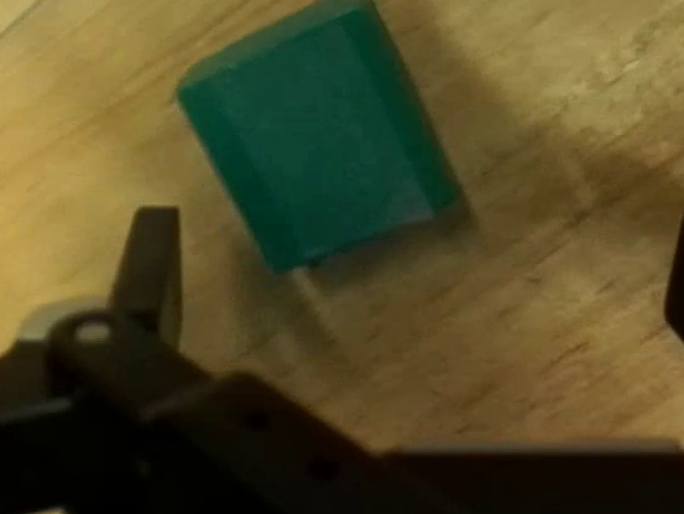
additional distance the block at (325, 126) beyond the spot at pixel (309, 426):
5.7 centimetres
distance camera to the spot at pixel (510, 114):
17.8 centimetres
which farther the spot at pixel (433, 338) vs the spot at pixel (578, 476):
The spot at pixel (433, 338)
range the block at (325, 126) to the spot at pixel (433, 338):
6.4 centimetres
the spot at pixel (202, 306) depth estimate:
19.3 centimetres
